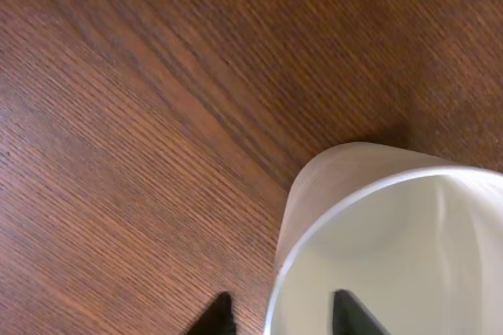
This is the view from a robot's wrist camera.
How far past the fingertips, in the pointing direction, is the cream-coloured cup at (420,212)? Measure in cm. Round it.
7 cm.
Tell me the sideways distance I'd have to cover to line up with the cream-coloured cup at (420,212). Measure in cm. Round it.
Right: 6 cm.
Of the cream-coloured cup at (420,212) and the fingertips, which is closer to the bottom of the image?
The fingertips.
